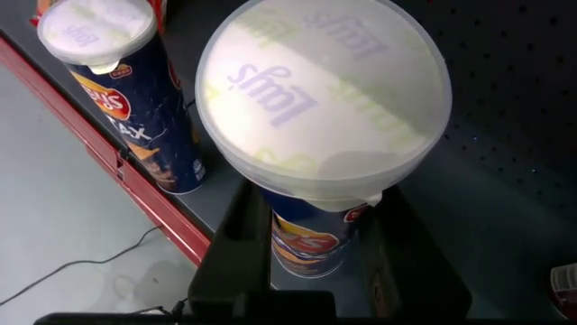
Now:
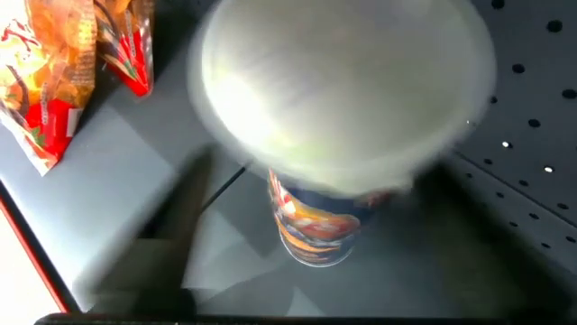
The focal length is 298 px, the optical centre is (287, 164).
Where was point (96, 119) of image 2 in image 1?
hidden
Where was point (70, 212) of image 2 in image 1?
hidden
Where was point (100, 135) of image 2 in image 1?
hidden
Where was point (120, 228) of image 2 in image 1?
hidden
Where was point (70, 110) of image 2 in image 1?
hidden
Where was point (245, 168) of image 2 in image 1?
hidden
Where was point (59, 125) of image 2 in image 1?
hidden
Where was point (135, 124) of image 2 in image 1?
hidden
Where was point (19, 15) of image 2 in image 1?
out of view
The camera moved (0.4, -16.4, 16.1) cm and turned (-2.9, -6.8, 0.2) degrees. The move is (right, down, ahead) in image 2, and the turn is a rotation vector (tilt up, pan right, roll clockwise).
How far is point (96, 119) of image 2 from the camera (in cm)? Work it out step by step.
Same point in image 1: hidden, so can't triangulate
Estimated depth: about 34.4 cm
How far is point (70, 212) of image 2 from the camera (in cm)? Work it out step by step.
Same point in image 1: hidden, so can't triangulate
Estimated depth: about 29.3 cm
